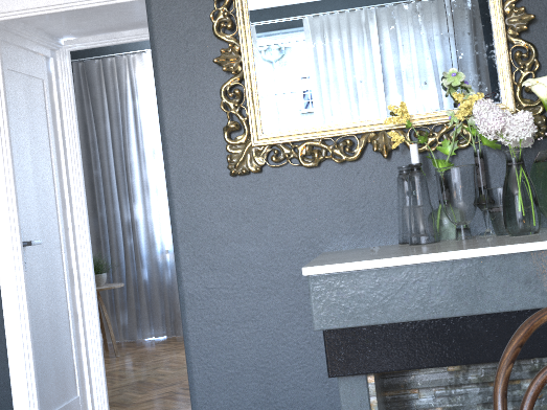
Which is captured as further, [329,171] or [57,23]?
[57,23]

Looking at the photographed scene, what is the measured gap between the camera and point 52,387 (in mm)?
4836

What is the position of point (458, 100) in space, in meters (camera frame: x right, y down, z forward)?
(0.59, -0.33, 2.94)

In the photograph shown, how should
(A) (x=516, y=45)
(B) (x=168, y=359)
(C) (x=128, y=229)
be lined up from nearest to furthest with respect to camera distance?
(A) (x=516, y=45), (B) (x=168, y=359), (C) (x=128, y=229)

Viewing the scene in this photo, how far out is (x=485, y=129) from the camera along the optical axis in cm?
261

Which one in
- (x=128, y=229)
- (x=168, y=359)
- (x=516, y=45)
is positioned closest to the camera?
(x=516, y=45)

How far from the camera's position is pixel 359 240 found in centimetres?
306

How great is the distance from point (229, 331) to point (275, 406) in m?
0.29

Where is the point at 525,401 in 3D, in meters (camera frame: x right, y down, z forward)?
(0.42, 0.33, 1.56)

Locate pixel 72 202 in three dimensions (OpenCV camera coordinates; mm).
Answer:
(-1147, -17, 5327)

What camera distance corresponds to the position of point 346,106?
3.04 meters

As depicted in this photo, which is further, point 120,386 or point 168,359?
point 168,359

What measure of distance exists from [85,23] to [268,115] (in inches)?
87.9

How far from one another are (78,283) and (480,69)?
304 cm

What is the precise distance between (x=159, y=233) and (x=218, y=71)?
237 inches

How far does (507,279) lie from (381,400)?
1.89 feet

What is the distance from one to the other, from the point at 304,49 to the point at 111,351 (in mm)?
5937

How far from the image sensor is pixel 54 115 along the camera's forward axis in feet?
17.2

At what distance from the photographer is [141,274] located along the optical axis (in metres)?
9.05

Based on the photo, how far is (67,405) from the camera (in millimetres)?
4984

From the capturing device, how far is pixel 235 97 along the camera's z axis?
307cm

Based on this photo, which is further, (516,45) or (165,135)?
(165,135)

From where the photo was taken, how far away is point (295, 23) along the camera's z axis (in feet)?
10.0
